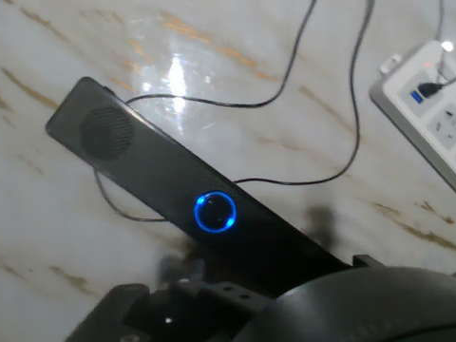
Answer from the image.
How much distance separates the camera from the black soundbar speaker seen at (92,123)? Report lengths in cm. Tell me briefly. Maybe 35.9 cm.
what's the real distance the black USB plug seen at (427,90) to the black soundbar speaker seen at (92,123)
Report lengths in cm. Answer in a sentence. It's about 30.2 cm.
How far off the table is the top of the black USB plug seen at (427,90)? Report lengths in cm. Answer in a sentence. Its top is 3.4 cm up.
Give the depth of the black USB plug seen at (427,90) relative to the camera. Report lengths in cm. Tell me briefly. Depth: 39.7 cm.
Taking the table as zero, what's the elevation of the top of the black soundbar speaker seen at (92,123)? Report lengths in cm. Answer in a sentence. It reaches 6.1 cm.
